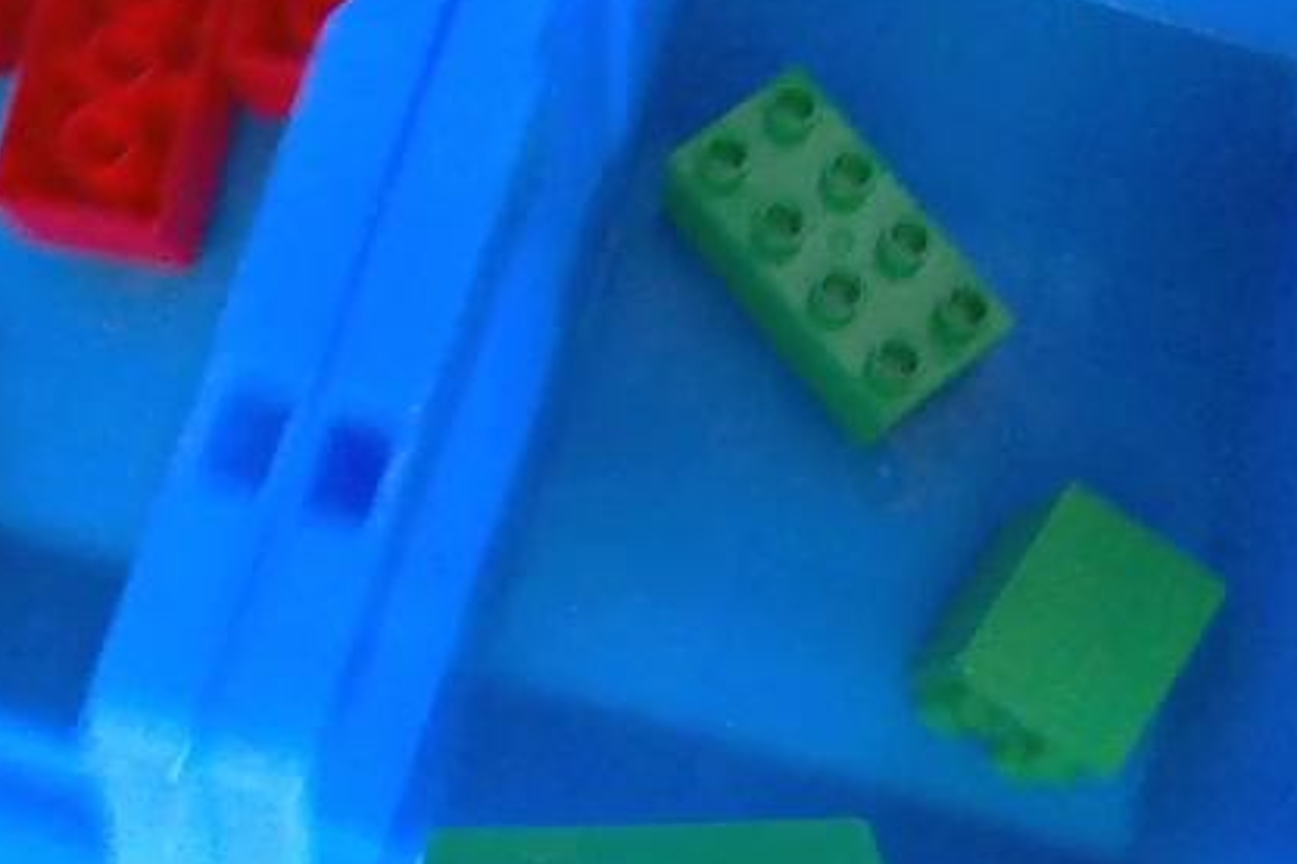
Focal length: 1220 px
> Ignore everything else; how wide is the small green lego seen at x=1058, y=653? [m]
I'd say 0.035 m.
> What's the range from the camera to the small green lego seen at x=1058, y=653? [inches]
7.8 in.
